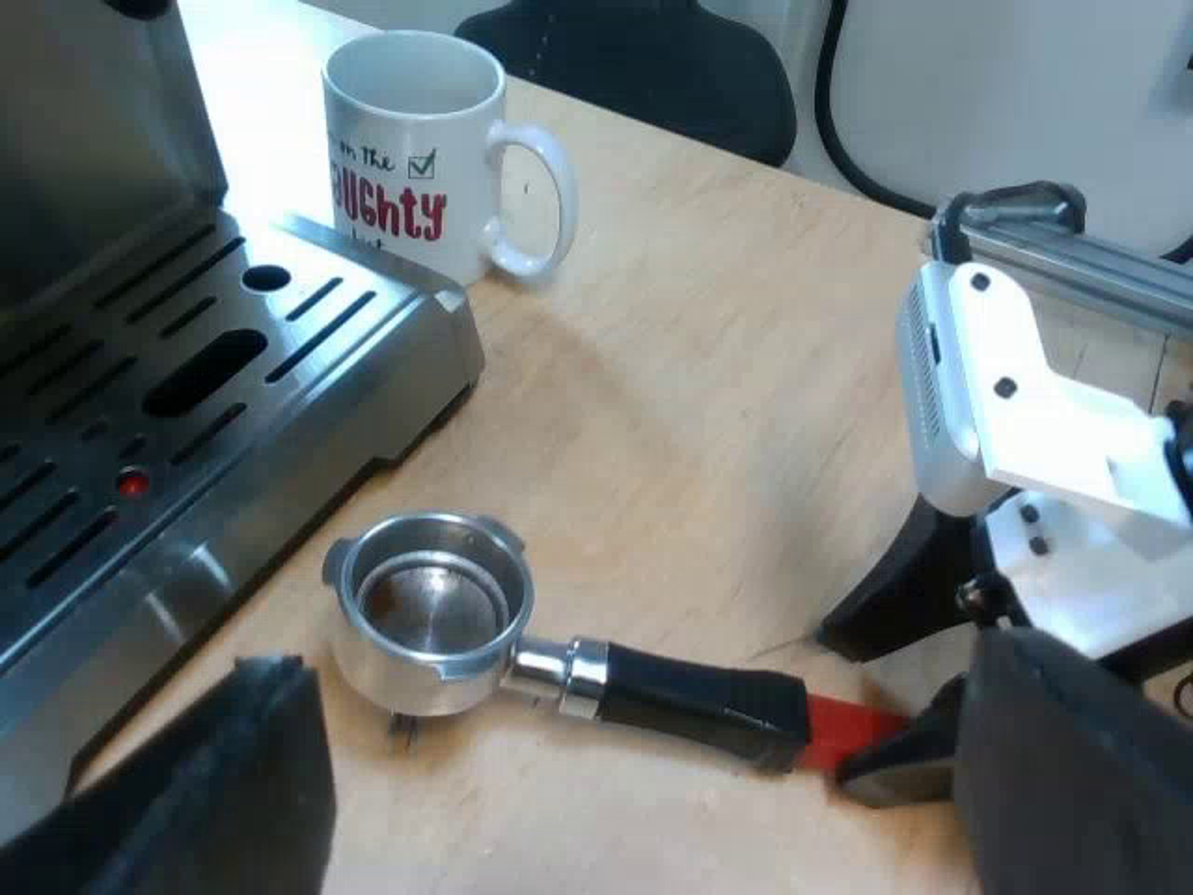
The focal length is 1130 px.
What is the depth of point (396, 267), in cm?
46.8
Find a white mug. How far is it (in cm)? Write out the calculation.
Pixel: (420, 135)
Opposite edges: (330, 166), (560, 147)
Apparent size = sqrt((560 - 330)^2 + (166 - 147)^2) = 231 px
Physical size: about 10.5 cm
Depth = focal length * physical size / apparent size = 1130 * 10.5 / 231 = 51.4 cm
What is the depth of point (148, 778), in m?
0.090
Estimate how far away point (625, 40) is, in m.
1.177
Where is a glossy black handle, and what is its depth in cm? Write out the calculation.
Pixel: (748, 713)
Opposite edges: (604, 691), (808, 728)
Apparent size = sqrt((808 - 604)^2 + (728 - 691)^2) = 207 px
Physical size: about 6.8 cm
Depth = focal length * physical size / apparent size = 1130 * 6.8 / 207 = 37.1 cm
